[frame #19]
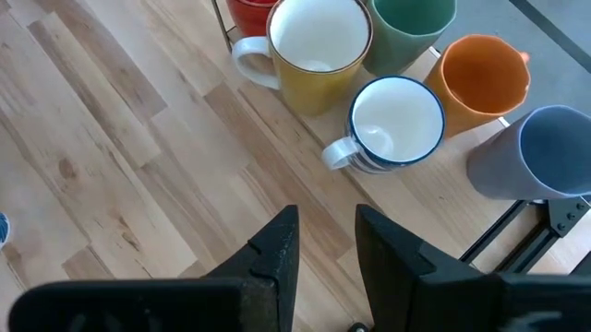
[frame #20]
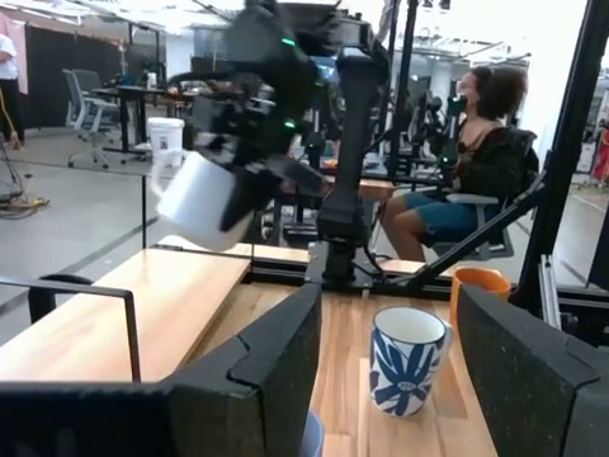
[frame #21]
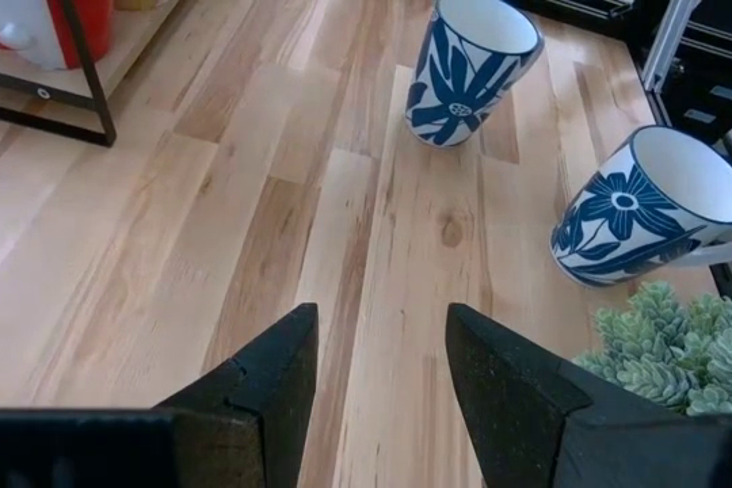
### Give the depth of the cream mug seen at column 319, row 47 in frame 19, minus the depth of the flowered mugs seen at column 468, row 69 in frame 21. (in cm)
-5.7

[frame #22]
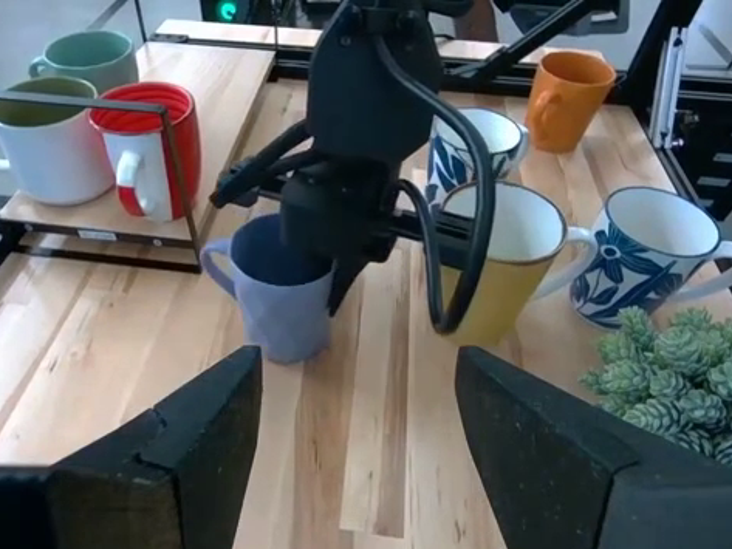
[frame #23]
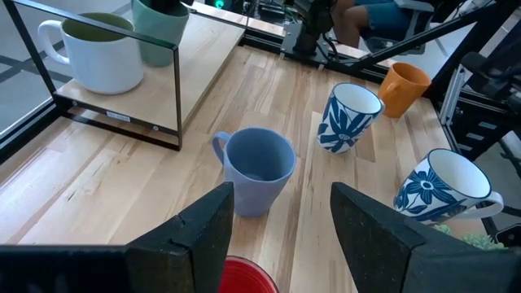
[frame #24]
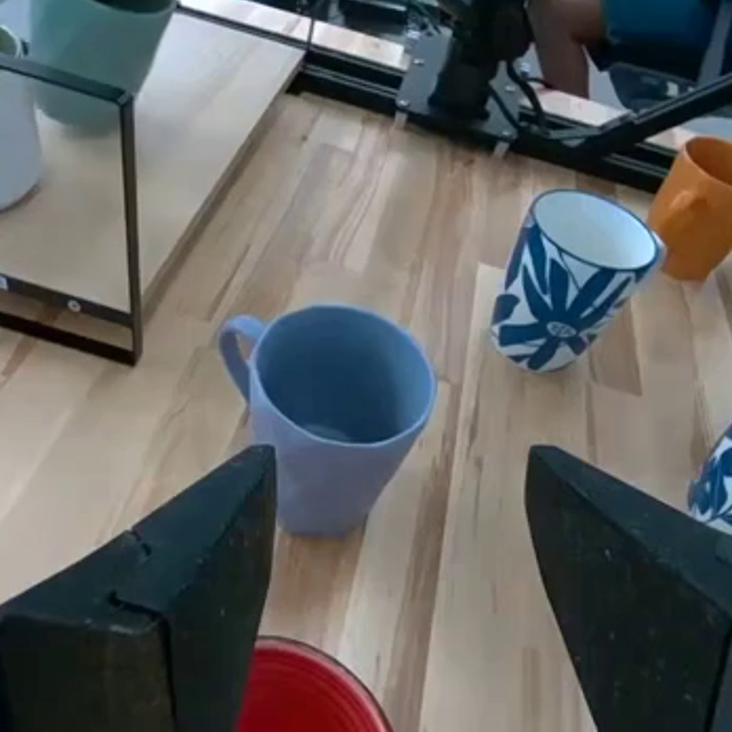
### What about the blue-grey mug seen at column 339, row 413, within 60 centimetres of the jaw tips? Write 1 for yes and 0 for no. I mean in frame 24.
1

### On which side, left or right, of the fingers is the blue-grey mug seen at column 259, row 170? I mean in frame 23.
left

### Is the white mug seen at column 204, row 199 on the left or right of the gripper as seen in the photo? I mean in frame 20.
left

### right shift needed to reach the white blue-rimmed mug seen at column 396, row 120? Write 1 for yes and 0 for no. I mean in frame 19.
1

